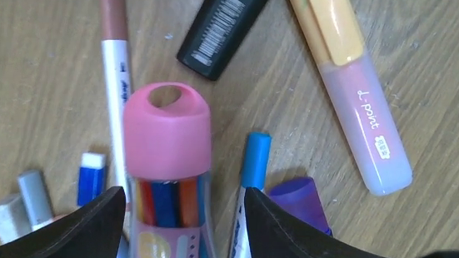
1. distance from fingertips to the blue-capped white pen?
46 mm
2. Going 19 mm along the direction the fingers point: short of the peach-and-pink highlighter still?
Yes
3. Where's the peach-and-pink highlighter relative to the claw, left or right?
Right
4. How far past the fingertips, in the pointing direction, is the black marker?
65 mm
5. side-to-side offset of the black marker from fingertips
Right by 23 mm
